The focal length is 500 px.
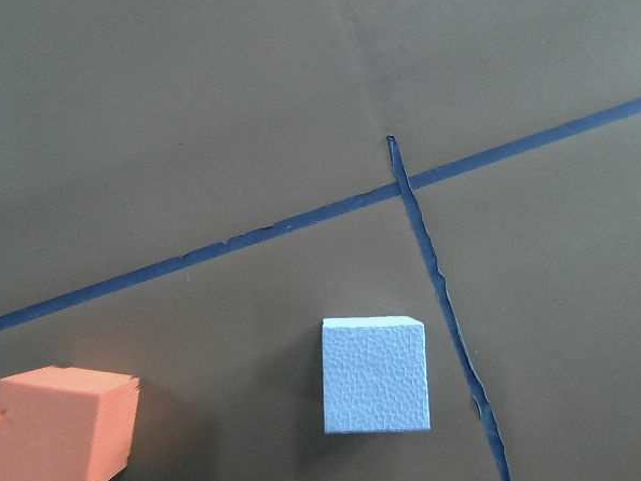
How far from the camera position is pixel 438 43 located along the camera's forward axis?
1.210ft

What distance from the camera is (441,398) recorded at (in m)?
0.343

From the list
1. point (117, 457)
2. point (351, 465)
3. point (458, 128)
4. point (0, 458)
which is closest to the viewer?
point (0, 458)

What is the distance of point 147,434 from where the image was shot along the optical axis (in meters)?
0.341

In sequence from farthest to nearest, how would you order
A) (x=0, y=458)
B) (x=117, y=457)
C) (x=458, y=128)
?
(x=458, y=128), (x=117, y=457), (x=0, y=458)

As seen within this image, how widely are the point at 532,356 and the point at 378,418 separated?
13.5cm

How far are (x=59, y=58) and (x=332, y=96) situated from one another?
0.203m

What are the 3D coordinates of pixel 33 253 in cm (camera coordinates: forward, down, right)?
(35.6, 1.0, -20.4)

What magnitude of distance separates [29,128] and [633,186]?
43.7cm

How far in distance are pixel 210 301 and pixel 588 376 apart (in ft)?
0.874

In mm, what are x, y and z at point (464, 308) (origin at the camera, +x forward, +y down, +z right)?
(349, 48, 100)

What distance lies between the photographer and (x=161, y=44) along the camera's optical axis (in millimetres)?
371

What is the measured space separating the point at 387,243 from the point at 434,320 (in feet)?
0.206

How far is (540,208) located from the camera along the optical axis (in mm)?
356

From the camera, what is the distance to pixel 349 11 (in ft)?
1.220

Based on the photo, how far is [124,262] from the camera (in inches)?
13.98

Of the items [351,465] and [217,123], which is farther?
[217,123]

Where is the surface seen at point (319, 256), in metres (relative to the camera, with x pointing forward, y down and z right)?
(0.354, 0.011, 0.000)

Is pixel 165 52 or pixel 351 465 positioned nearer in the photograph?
pixel 351 465

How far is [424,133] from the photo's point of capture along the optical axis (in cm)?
36.2

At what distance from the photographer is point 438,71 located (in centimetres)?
36.7

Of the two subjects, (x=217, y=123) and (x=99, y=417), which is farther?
(x=217, y=123)

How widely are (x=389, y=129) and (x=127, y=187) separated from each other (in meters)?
0.192
